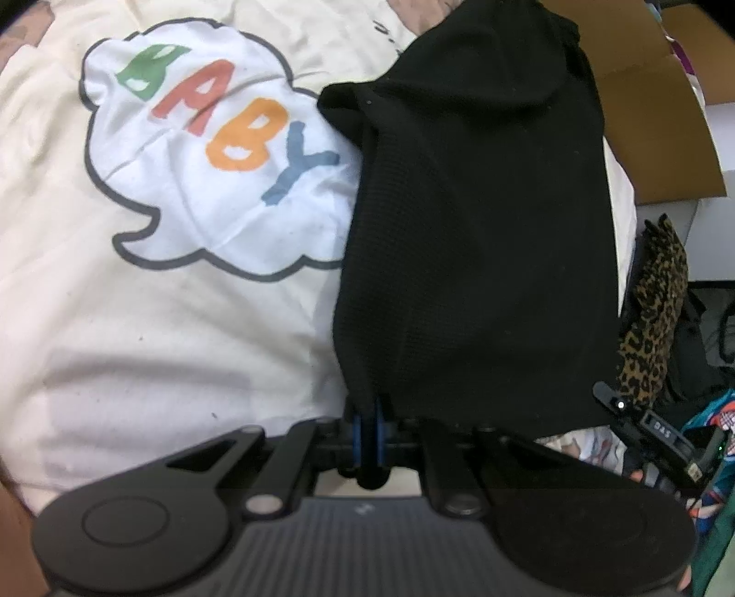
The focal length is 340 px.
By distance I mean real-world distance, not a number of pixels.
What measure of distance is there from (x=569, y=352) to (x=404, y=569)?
324mm

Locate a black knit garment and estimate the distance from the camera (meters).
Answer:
(483,239), 0.219 meters

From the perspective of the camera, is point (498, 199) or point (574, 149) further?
point (574, 149)

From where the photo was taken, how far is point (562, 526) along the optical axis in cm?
4.4

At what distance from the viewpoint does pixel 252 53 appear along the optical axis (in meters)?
0.15

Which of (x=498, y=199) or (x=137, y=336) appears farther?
(x=498, y=199)

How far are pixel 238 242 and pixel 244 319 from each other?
0.04 metres

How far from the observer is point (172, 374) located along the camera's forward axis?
13.4cm

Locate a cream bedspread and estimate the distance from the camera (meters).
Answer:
(161, 331), 0.132 meters

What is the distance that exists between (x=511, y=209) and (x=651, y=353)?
0.38 metres

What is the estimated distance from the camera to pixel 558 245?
11.42 inches

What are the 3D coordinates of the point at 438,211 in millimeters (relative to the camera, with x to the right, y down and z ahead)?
(40, -58, 185)

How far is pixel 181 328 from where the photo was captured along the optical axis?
0.450 feet

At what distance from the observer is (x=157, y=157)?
0.13 metres

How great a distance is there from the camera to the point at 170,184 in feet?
0.43

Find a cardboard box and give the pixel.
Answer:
(653,115)

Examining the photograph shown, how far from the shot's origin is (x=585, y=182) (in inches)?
13.21

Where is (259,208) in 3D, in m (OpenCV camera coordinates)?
(-0.055, -0.052, 0.157)

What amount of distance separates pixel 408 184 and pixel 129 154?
14.6cm

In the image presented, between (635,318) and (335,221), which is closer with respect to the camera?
(335,221)
